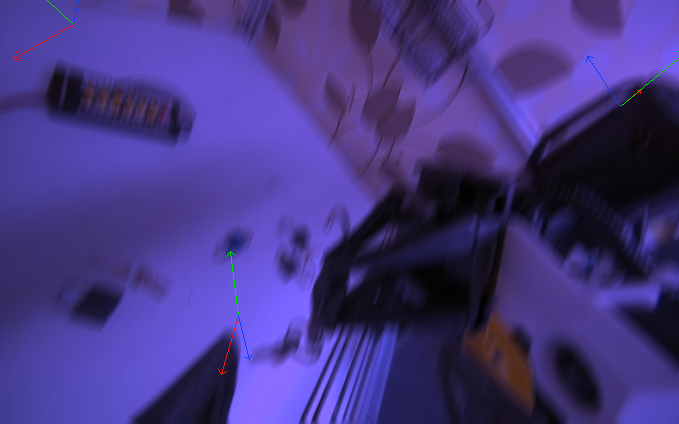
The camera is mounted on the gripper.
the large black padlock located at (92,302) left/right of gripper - Left.
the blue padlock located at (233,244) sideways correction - Left: 6.4 inches.
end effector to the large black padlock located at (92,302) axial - 4.8 inches.
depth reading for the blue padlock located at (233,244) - 14.7 inches.
